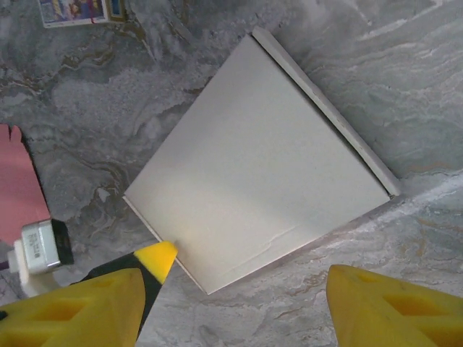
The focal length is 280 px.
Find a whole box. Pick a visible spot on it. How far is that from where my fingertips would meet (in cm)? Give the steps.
Where the fingertips would meet: pixel (235, 280), depth ≈ 9.3 cm
Whole box: pixel (260, 159), depth ≈ 19.2 cm
Ahead = object depth - fingertip depth = 19.2 - 9.3 = 9.9 cm
Right of the fingertips ≈ 1.8 cm
Down from the fingertips ≈ -4.5 cm
Straight-line distance = sqrt(ahead^2 + right^2 + down^2) = sqrt(9.9^2 + 1.8^2 + (-4.5)^2) = 11.0 cm
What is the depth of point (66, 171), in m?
0.370
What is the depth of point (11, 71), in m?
0.347
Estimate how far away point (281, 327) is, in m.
0.287
